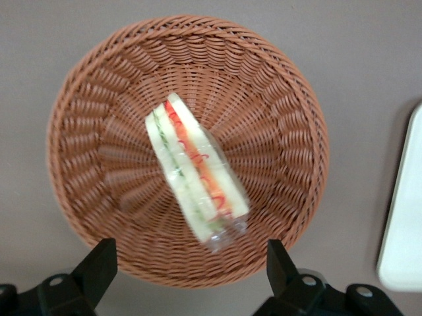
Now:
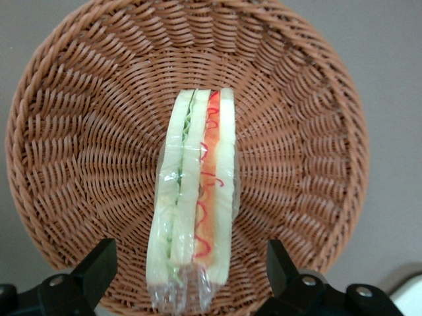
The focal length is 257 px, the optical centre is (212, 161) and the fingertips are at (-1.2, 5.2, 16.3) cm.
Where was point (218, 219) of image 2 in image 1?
[217, 178]
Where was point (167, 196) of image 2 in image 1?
[179, 187]
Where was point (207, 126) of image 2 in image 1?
[175, 127]
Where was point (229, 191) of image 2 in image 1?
[214, 157]
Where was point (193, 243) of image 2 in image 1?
[212, 203]
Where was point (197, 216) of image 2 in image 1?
[205, 186]
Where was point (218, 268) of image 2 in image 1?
[238, 206]
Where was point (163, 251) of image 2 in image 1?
[196, 218]
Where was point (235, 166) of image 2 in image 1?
[209, 138]
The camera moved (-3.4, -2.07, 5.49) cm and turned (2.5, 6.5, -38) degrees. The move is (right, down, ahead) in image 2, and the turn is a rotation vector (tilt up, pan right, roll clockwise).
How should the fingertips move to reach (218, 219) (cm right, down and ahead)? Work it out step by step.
In image 1: (217, 178)
Lens distortion: small
With the camera's turn undone = (217, 178) rotated by (-2.5, -6.5, 38) degrees = (175, 179)
Disparity in x = 175 − 218 = -43 px
Pixels from centre = 175 − 212 = -37 px
Depth = (focal length × move right − pixels from centre × move ahead) ÷ disparity = (257 × (-3.4) − (-37) × 5.49) ÷ (-43) = (-873.8 − (-203.13)) ÷ (-43) = -670.67 ÷ (-43) = 15.6 cm
Right of the camera = (x − centre x) × depth ÷ focal length = (218 − 212) × 15.6 ÷ 257 = 0.4 cm
Down from the camera = (y − centre y) × depth ÷ focal length = (219 − 161) × 15.6 ÷ 257 = 3.5 cm
From the fingertips = (right, down, depth) − fingertips = (0.4, 3.5, 15.6) − (-1.2, 5.2, 16.3) = (1.6, -1.7, -0.7) cm
Between the fingers? maybe
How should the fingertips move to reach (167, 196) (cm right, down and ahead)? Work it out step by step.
In image 1: (179, 187)
Lens distortion: small
With the camera's turn undone = (179, 187) rotated by (-2.5, -6.5, 38) degrees = (138, 162)
Disparity in y = 162 − 196 = -34 px
Pixels from centre = 162 − 161 = 1 px
Depth = (focal length × move down − pixels from centre × move ahead) ÷ disparity = (257 × (-2.07) − 1 × 5.49) ÷ (-34) = (-531.99 − 5.49) ÷ (-34) = -537.48 ÷ (-34) = 15.8 cm
Right of the camera = (x − centre x) × depth ÷ focal length = (167 − 212) × 15.8 ÷ 257 = -2.8 cm
Down from the camera = (y − centre y) × depth ÷ focal length = (196 − 161) × 15.8 ÷ 257 = 2.2 cm
From the fingertips = (right, down, depth) − fingertips = (-2.8, 2.2, 15.8) − (-1.2, 5.2, 16.3) = (-1.6, -3.0, -0.5) cm
Between the fingers? no
